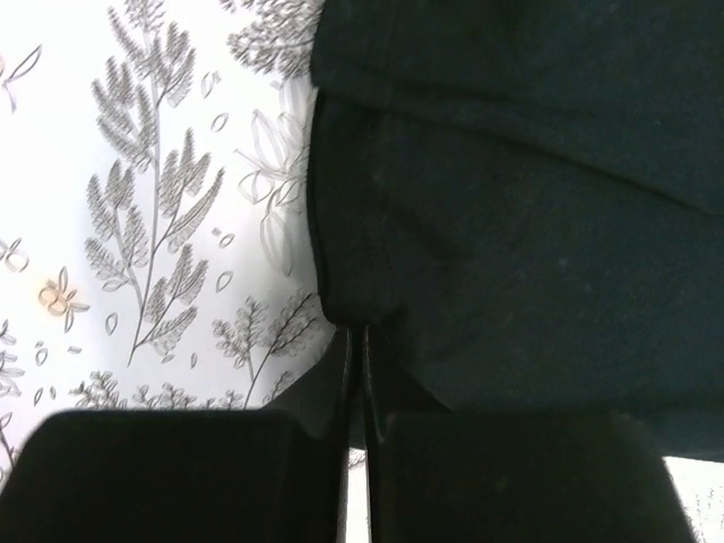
- What distance is there between point (215, 77) and point (210, 147) (cm)? Leave out the unit.
= 1.9
- What's the depth of point (215, 77) in this frame (cm)? Leave out the unit.
= 12.3
- camera to point (51, 401) distance pls
(in cm) Leave out the unit.
= 14.1
- Any idea how far point (75, 191) is from point (386, 242) (cm)? Leave out the unit.
= 9.3
